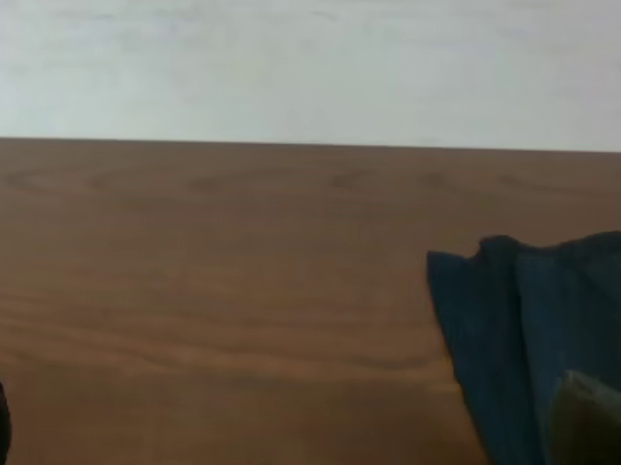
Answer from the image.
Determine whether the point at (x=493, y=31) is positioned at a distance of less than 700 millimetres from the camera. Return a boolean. true
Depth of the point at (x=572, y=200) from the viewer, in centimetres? Close to 51.0 centimetres.
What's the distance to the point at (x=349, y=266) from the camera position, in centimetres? Maybe 42.0 centimetres.
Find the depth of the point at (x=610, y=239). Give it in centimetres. I'd say 43.0 centimetres.
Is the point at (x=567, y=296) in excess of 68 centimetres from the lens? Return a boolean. false
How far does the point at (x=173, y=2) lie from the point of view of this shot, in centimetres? Estimated at 53.0 centimetres.
